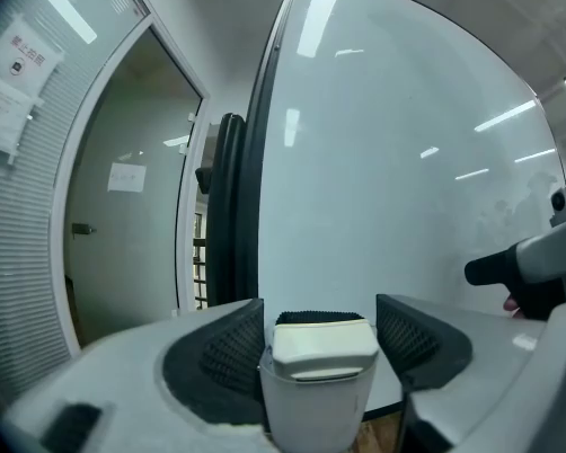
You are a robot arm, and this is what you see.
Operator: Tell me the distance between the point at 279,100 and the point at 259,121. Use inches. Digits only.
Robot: 1.2
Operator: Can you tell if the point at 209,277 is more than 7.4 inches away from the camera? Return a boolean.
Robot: false
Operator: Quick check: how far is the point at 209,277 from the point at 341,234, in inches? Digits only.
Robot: 4.3
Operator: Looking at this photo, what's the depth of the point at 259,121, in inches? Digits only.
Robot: 5.6
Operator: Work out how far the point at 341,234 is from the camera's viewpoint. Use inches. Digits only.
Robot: 5.4
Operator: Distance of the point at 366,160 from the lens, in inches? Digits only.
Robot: 5.4
